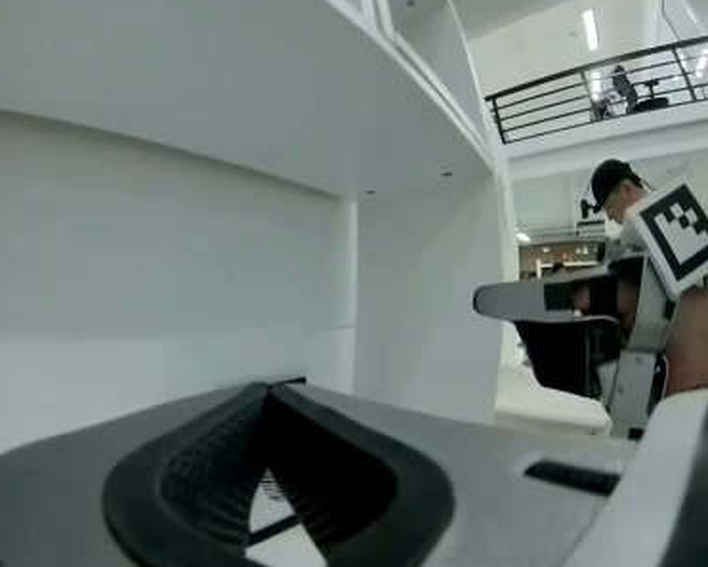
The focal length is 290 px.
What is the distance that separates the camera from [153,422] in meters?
0.069

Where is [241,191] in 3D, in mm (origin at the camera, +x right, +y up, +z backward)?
(-146, 123, -349)

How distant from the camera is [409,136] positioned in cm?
28.4

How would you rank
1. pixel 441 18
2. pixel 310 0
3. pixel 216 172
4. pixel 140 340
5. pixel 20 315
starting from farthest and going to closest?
pixel 441 18 → pixel 216 172 → pixel 140 340 → pixel 20 315 → pixel 310 0

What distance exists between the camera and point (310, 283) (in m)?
0.460

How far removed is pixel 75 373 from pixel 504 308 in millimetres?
394

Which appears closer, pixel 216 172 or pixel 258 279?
pixel 216 172

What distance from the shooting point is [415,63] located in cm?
19.1

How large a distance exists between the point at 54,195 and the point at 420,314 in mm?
497

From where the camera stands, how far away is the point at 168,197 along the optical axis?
0.271 metres

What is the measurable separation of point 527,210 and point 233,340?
5.641 m

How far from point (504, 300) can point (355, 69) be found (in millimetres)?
199

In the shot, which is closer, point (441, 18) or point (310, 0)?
point (310, 0)

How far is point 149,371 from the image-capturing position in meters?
0.266

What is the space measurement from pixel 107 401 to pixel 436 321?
0.439m

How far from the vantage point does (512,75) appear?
161.98 inches

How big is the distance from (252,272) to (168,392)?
189 mm

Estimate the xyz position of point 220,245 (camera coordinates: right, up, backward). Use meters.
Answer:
(-0.165, 0.047, -0.331)

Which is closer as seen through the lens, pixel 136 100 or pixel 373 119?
pixel 136 100

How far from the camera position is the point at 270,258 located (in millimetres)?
395

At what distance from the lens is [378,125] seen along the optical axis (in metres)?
0.259

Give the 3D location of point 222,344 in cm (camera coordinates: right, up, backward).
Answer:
(-16.4, -8.3, -34.1)

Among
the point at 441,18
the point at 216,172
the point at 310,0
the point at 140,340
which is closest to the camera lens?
the point at 310,0
